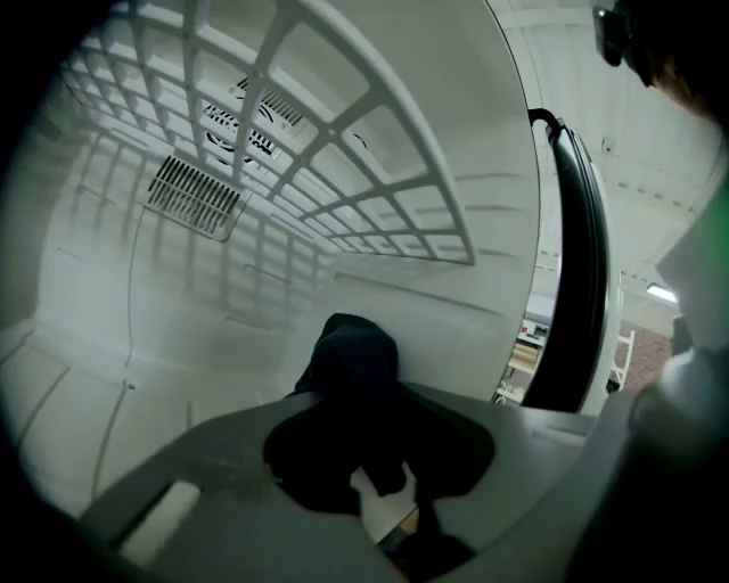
- Q: distance between point (460, 371) and point (492, 248) (mm)? Roughly is fine. Digits only.
= 85
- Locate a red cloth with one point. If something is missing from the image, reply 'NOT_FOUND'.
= NOT_FOUND
- What's the distance from my viewpoint to the cloth (mm)? Roughly is fine. Digits only. If something is missing from the image, reply 'NOT_FOUND'.
= 90
